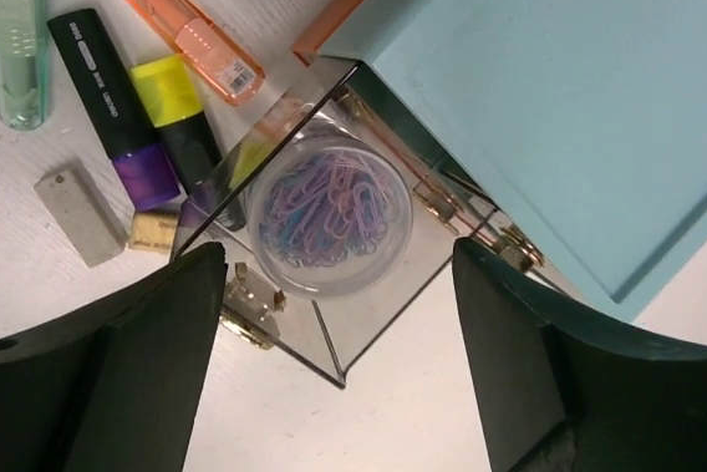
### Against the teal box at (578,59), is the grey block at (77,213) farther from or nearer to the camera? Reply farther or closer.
farther

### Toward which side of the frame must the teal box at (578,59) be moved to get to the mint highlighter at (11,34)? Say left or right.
left

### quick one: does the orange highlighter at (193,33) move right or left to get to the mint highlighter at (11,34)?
left

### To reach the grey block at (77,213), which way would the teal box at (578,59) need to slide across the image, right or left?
left

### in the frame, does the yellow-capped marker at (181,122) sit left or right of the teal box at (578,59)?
left

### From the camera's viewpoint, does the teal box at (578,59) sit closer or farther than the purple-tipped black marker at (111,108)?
closer

